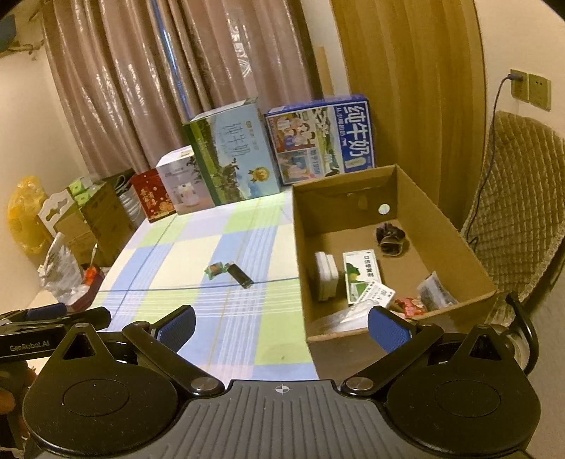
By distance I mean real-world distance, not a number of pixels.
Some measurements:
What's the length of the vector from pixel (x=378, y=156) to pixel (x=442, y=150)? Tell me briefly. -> Estimated: 25.2 centimeters.
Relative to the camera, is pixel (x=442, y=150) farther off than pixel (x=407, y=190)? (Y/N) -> Y.
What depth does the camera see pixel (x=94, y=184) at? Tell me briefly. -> I'd estimate 132.5 centimeters.
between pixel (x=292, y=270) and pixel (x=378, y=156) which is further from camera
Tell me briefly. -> Pixel (x=378, y=156) sits farther back.
